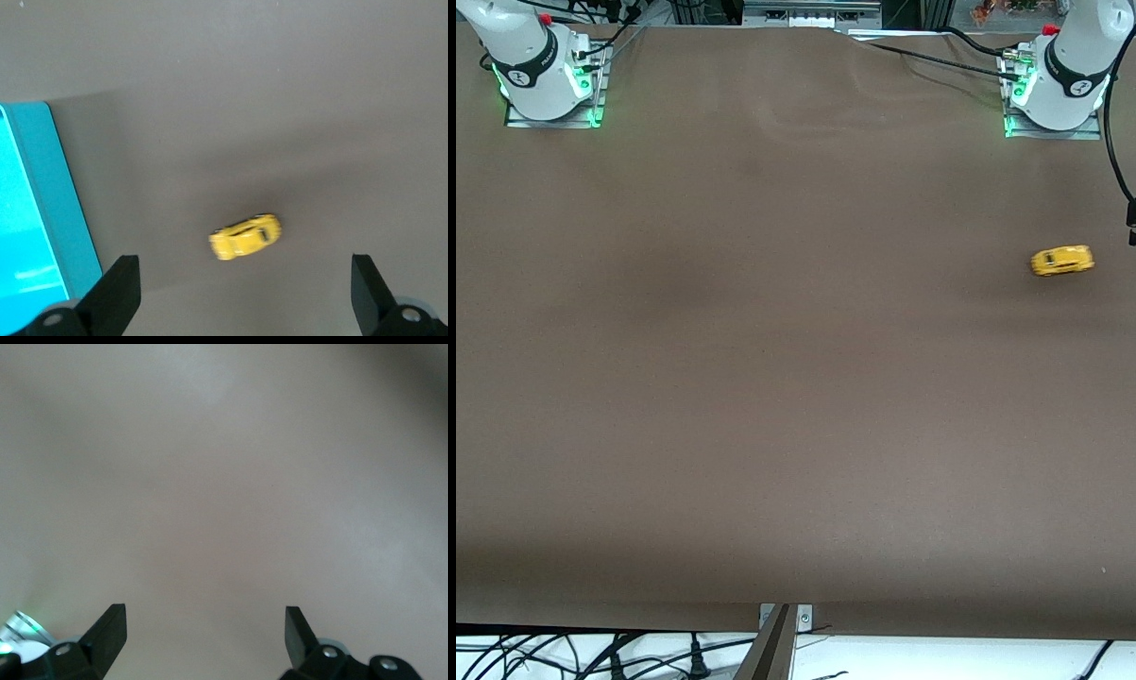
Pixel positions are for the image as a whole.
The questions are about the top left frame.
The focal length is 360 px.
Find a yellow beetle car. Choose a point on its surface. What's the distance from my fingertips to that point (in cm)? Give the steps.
Where the fingertips would meet: at (247, 261), depth ~ 16.4 cm
Yellow beetle car: at (246, 238), depth ~ 53.1 cm
Ahead = object depth - fingertip depth = 53.1 - 16.4 = 36.7 cm
Right of the fingertips ~ -2.5 cm
Down from the fingertips ~ 10.5 cm
Total distance = sqrt(ahead**2 + right**2 + down**2) = sqrt(36.7**2 + (-2.5)**2 + 10.5**2) = 38.3 cm
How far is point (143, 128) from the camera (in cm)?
54.5
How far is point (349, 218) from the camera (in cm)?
57.1
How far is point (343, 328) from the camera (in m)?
0.61
